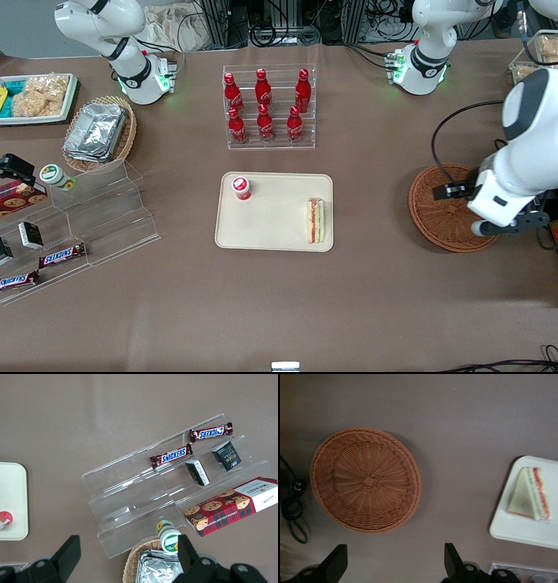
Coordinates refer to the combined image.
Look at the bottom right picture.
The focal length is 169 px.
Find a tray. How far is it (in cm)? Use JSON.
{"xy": [523, 533], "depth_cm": 52.5}
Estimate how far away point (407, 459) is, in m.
0.419
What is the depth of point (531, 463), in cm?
46.2
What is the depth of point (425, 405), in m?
0.428
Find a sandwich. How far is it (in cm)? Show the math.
Location: (530, 493)
Opposite edges: (528, 517), (540, 476)
Size in the image = √((540 - 528)² + (517 - 476)²) = 43 px
Real size ≈ 12.9 cm
Depth = focal length · real size / size in the image = 169 · 12.9 / 43 = 50.7 cm
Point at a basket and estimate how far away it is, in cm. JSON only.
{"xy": [365, 480], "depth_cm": 47.1}
